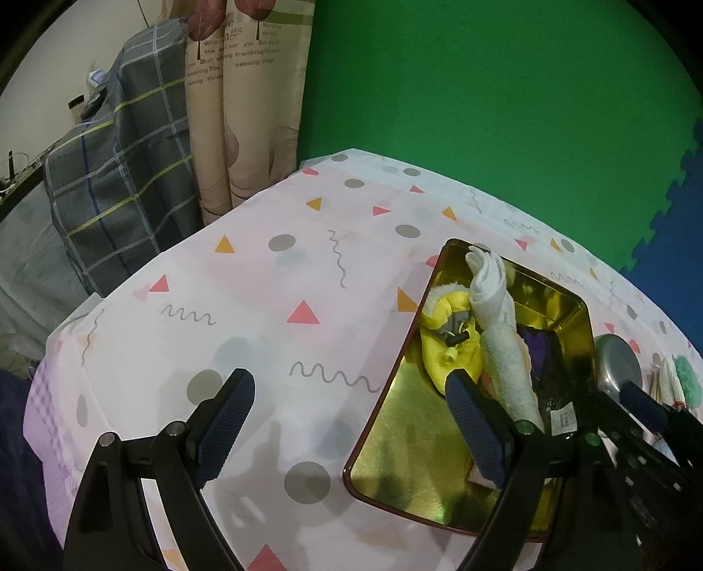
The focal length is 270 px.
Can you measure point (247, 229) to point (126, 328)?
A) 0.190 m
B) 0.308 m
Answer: A
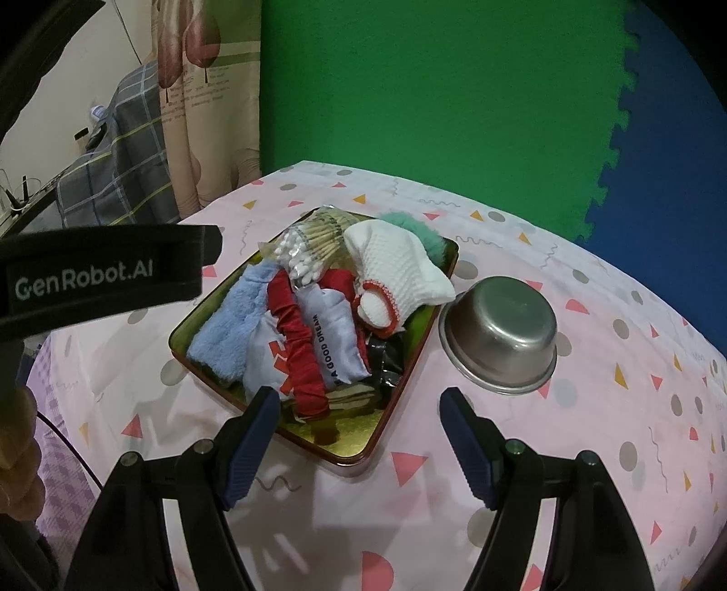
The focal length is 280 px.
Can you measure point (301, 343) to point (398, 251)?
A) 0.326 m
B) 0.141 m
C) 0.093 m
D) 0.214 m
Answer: C
